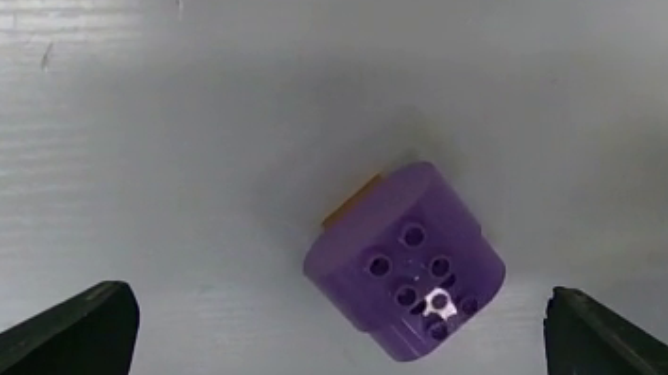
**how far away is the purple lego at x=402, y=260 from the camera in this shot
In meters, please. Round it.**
0.26 m

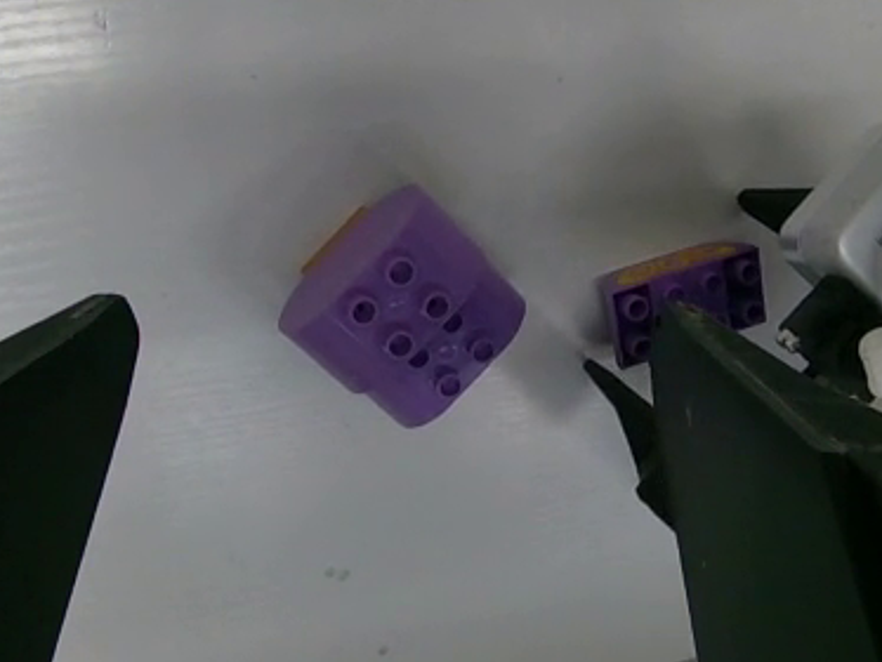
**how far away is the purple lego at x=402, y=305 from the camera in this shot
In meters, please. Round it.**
0.28 m

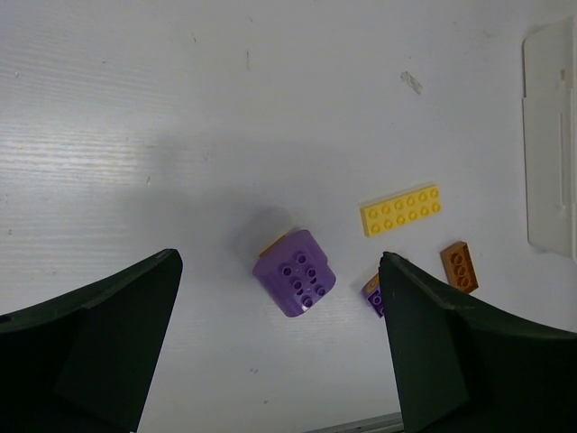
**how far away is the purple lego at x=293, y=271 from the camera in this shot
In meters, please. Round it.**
0.30 m

